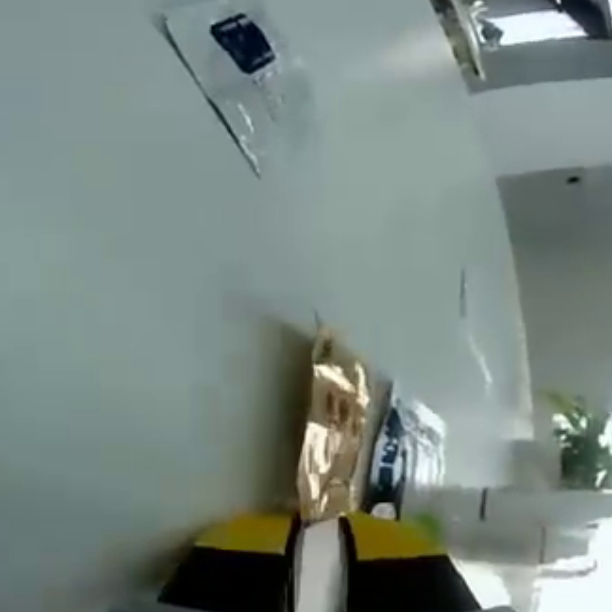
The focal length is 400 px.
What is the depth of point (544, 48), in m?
1.87
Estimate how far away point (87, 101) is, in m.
0.07
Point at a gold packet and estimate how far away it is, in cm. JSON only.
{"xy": [335, 429], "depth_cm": 14.1}
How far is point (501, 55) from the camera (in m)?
2.02
